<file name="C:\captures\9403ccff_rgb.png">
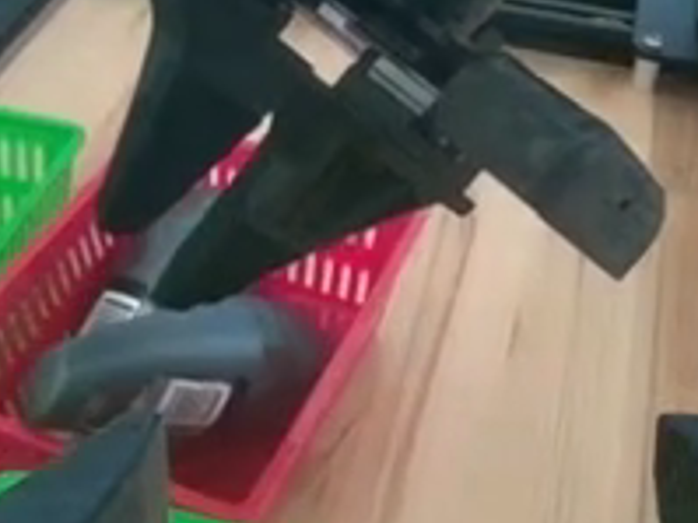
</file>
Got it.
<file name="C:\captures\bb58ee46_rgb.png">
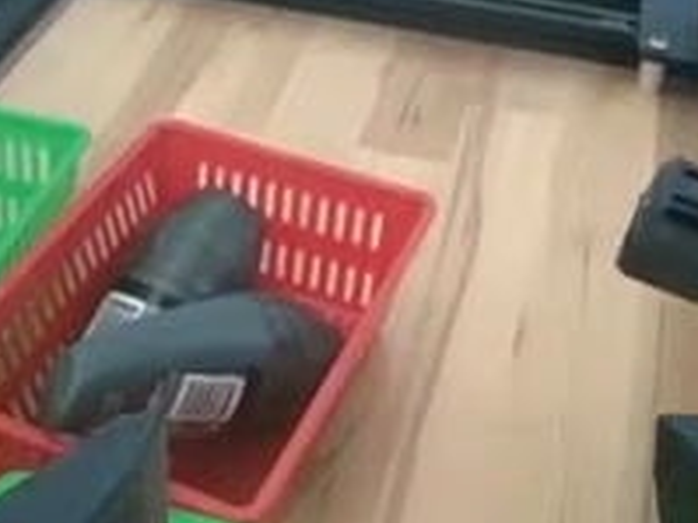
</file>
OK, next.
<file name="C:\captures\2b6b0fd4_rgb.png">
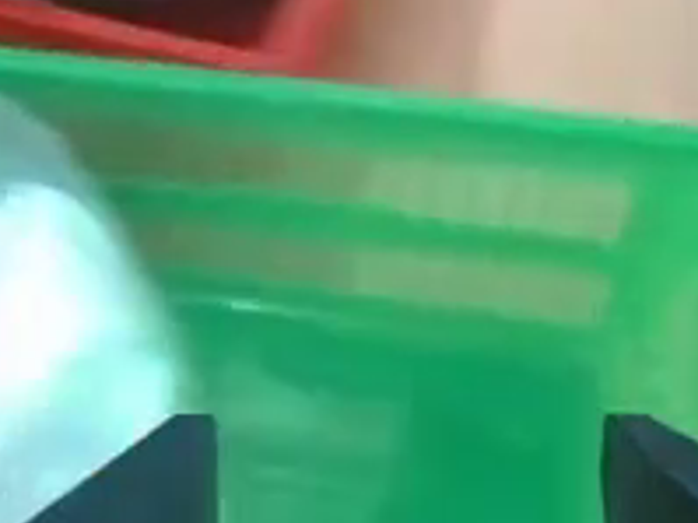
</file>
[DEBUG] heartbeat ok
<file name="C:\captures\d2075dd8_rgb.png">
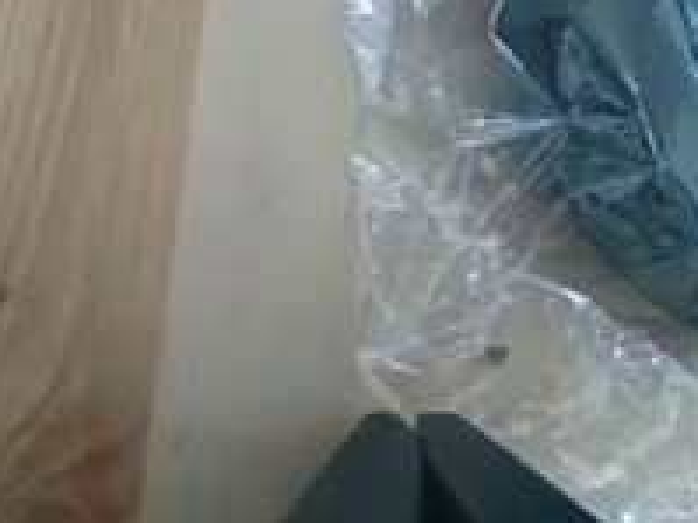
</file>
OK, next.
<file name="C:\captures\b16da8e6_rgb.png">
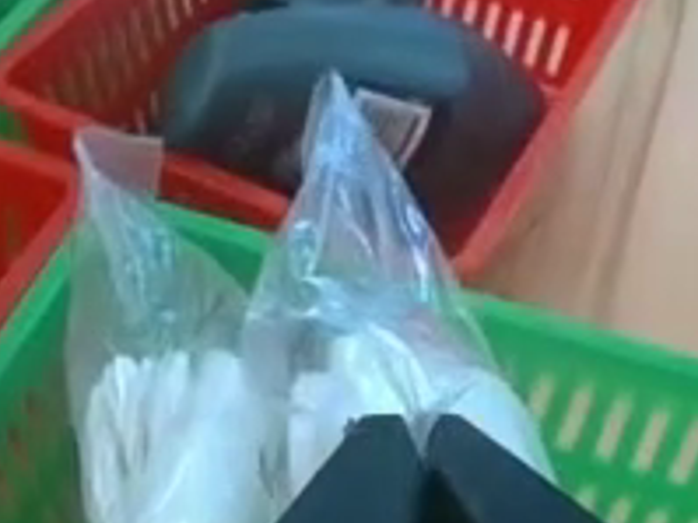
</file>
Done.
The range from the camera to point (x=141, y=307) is 16.0 cm.
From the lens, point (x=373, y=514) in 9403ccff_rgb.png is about 37.0 cm away.
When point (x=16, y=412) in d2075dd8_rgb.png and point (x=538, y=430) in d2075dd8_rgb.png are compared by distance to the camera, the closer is point (x=16, y=412) in d2075dd8_rgb.png.
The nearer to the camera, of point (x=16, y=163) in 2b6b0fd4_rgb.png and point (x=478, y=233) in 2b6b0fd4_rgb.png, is point (x=16, y=163) in 2b6b0fd4_rgb.png.
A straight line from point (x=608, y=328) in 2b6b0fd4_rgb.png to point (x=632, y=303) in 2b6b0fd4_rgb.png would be 1.1 cm long.
